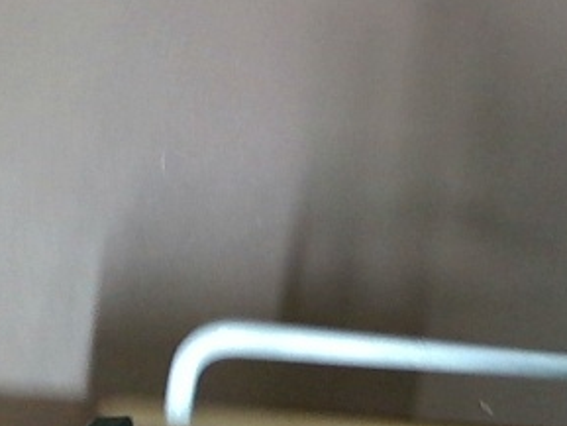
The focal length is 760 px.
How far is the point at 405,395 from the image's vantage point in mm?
410

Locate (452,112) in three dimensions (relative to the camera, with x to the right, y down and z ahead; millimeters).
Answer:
(92, -54, 404)

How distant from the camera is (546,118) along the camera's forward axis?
404mm

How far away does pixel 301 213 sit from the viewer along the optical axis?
406 mm

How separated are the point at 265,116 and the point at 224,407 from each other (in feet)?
0.496

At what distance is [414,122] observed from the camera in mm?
404

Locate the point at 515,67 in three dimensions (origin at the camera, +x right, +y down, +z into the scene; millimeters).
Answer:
(128, -80, 403)

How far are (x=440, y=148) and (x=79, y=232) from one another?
19.1 centimetres

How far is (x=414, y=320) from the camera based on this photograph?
0.408m

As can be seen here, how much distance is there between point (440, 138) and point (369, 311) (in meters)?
0.100

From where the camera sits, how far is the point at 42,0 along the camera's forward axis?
1.317 ft

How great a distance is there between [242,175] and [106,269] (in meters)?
0.082

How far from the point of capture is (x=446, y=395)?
41.0cm

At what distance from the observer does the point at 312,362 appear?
40.8cm

